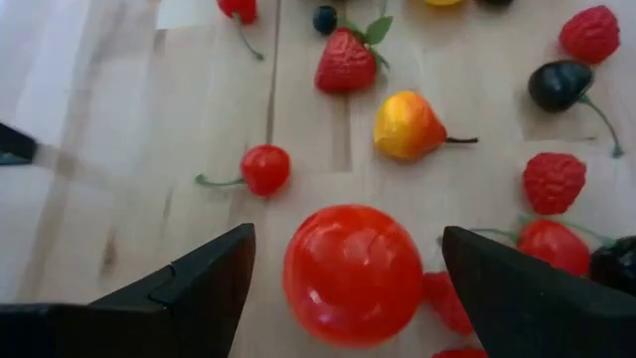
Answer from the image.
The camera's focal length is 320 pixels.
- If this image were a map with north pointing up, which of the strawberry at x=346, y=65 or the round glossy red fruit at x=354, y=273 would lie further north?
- the strawberry
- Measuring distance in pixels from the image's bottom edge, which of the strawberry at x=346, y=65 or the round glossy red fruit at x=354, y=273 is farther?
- the strawberry
